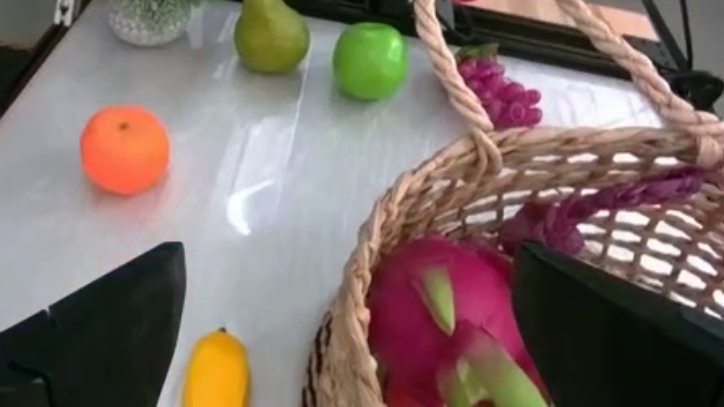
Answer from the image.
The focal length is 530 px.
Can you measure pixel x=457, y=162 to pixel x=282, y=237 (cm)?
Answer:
Roughly 21.8 cm.
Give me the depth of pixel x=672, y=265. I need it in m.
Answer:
Depth: 0.394 m.
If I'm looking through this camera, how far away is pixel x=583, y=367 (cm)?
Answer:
It's 9.4 cm away.
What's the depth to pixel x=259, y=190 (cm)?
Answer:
About 47.1 cm from the camera.
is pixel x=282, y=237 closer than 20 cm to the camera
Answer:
No.
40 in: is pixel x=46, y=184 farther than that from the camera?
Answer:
No.
